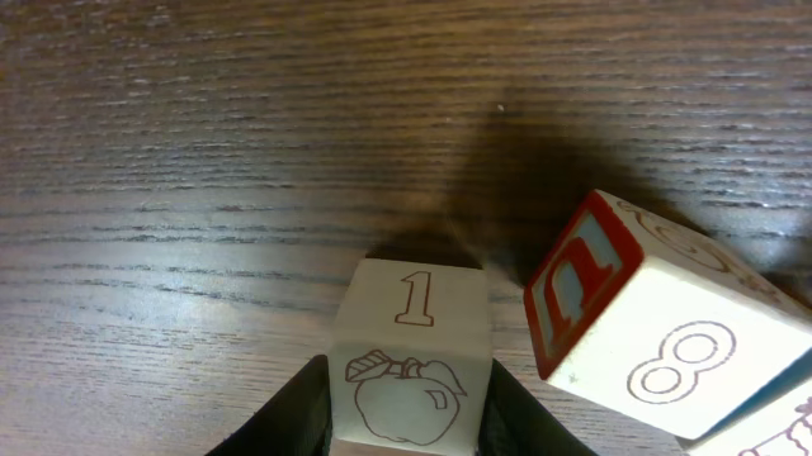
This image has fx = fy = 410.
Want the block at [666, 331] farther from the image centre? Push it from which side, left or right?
Left

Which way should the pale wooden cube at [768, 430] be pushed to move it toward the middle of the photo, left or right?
Left

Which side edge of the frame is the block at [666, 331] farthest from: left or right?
Left

